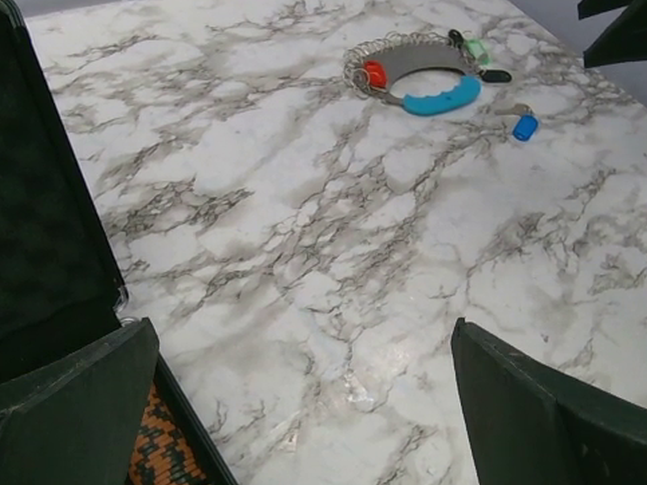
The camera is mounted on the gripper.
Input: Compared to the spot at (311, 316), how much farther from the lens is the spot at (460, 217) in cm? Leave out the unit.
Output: 9.6
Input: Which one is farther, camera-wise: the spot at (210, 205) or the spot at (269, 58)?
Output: spot at (269, 58)
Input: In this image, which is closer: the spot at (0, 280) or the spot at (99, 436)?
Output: spot at (99, 436)
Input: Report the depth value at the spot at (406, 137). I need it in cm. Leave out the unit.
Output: 59.2
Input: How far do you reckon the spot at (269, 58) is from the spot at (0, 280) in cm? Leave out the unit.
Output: 41.2
